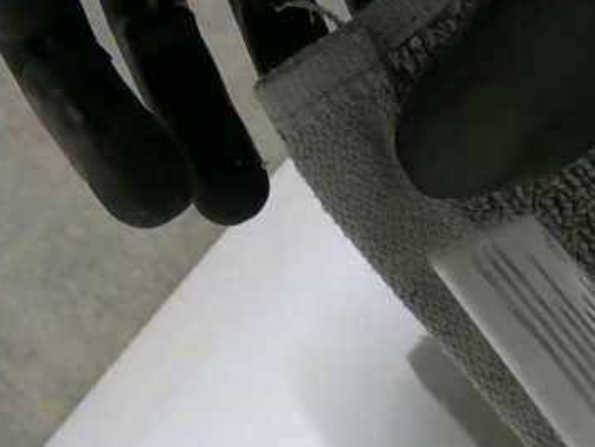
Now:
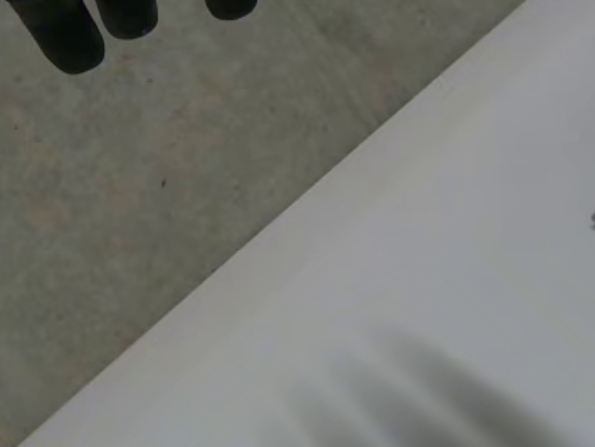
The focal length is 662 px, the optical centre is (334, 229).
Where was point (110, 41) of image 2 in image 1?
out of view
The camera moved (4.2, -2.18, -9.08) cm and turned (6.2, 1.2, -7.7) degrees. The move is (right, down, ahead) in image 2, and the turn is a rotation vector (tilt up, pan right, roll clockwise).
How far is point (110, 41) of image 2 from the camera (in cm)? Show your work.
Match in image 1: out of view, so can't triangulate
Depth ≈ 59.2 cm
